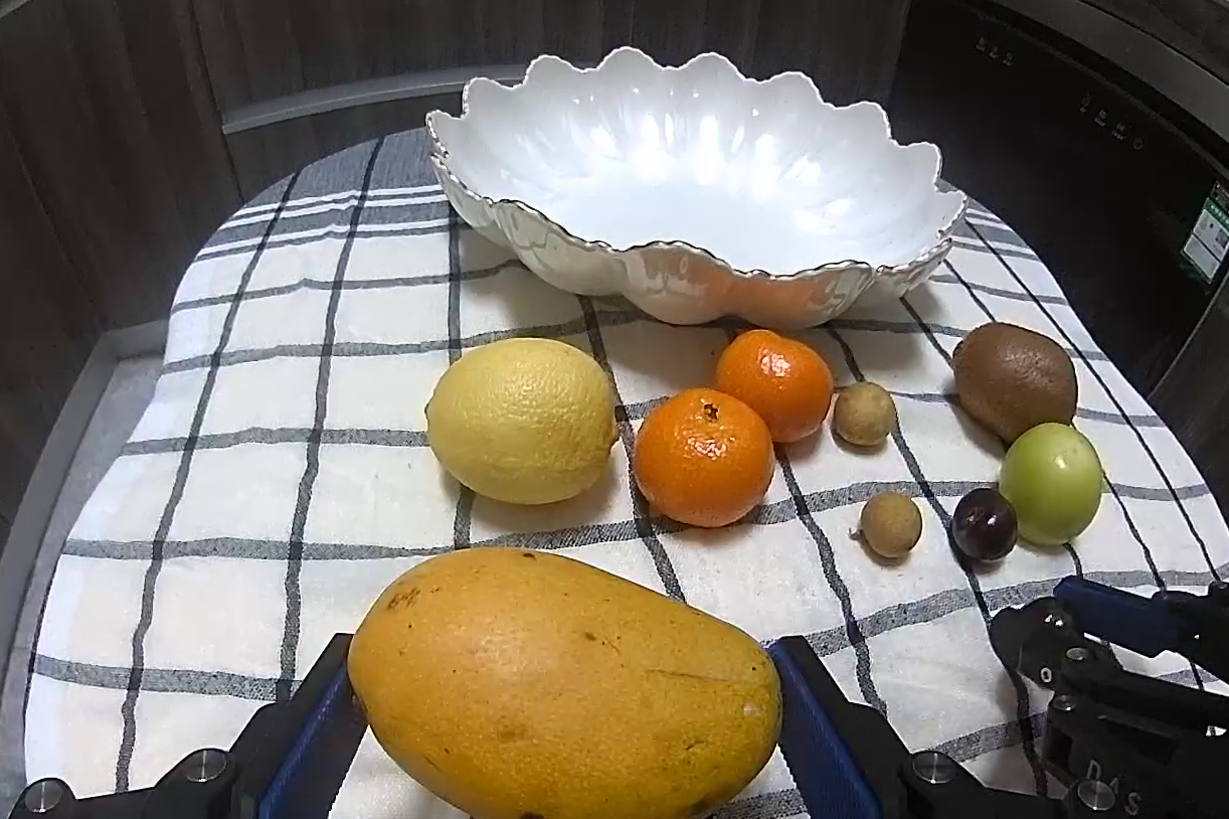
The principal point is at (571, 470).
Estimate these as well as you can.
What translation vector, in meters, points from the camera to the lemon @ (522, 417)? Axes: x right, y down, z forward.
[-0.013, -0.019, 0.180]
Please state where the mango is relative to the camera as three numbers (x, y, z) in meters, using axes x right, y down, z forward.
[-0.002, 0.034, 0.091]
